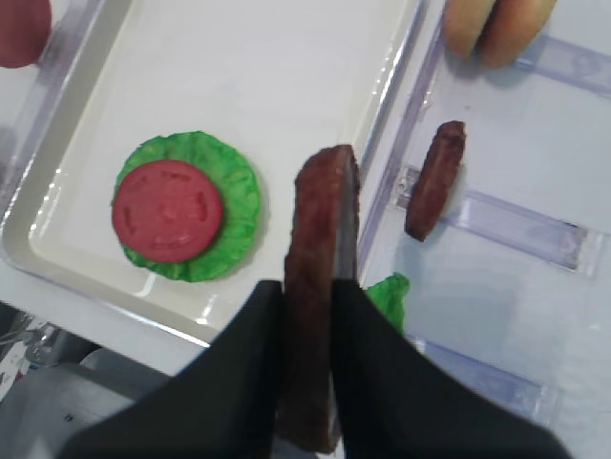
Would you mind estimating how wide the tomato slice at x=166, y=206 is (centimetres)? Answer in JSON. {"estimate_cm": 8.3}
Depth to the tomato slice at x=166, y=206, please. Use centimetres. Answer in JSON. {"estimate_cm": 35.9}
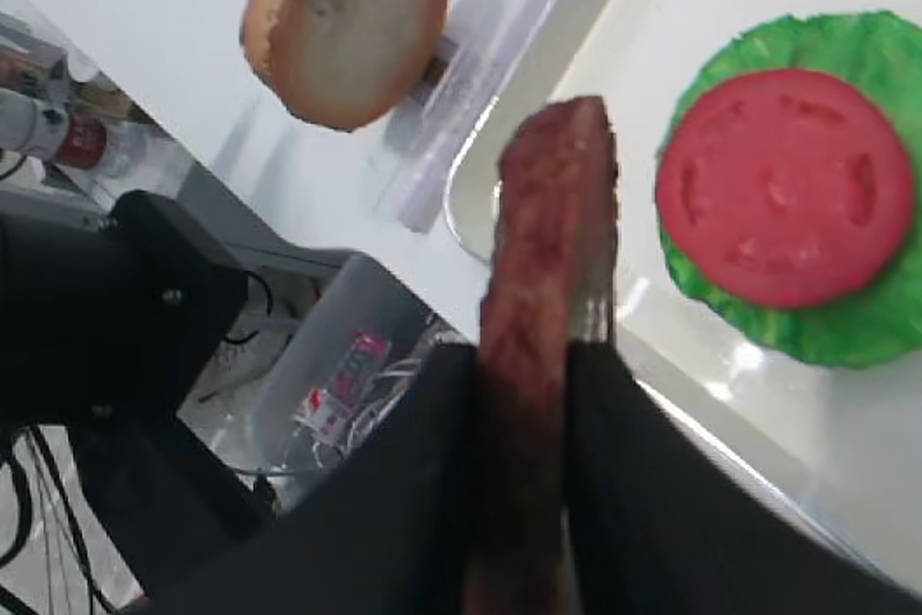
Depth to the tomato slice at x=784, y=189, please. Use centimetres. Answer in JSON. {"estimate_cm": 28.7}
